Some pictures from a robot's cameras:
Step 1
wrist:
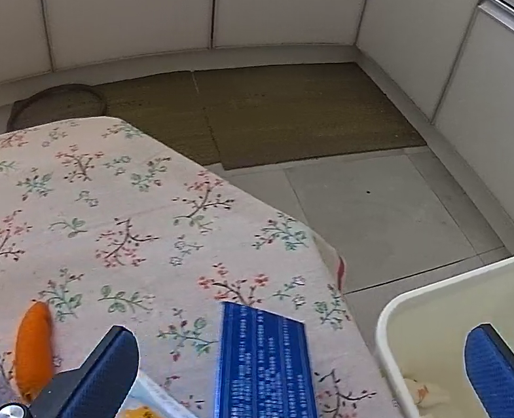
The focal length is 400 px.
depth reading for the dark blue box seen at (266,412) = 19 centimeters
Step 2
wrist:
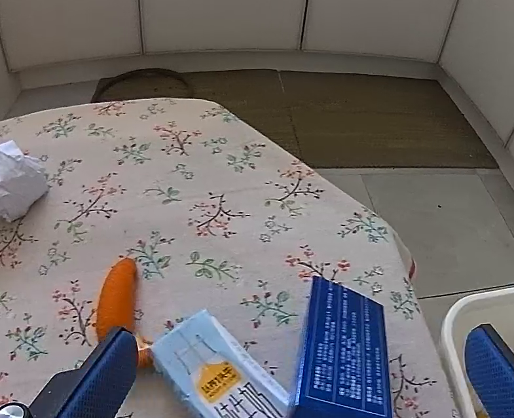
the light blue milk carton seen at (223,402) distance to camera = 23 centimeters
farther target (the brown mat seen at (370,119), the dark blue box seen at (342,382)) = The brown mat
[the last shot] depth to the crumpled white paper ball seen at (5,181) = 31 centimeters
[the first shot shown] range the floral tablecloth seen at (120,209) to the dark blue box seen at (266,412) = 24 centimeters
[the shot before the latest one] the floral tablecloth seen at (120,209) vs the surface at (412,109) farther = The surface at (412,109)
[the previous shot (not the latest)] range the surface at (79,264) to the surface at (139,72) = 78 centimeters
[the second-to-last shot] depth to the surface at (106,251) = 32 centimeters
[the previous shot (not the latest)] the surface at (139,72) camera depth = 97 centimeters
